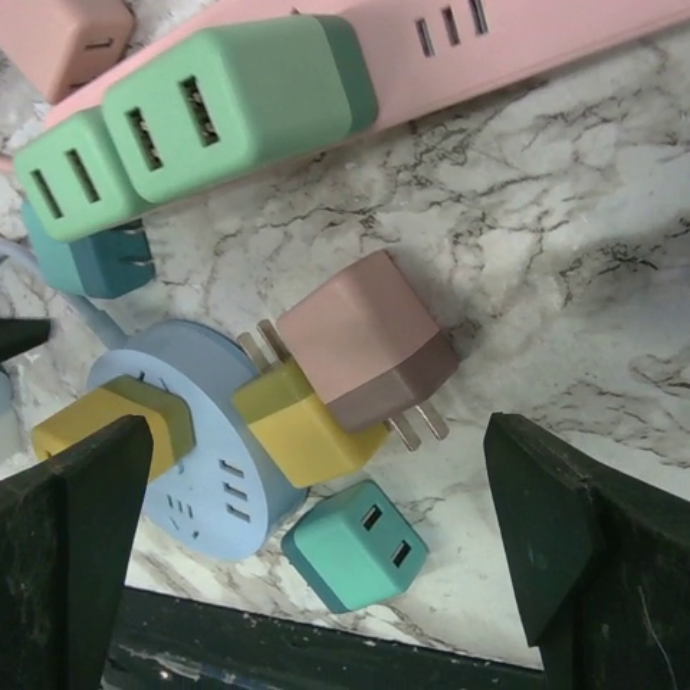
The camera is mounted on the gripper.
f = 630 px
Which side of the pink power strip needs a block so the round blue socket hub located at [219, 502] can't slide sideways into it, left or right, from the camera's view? left
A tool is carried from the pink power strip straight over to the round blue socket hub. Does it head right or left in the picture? left
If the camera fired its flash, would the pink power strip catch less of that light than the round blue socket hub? no
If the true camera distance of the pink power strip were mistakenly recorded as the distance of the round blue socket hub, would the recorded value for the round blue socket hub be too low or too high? too low
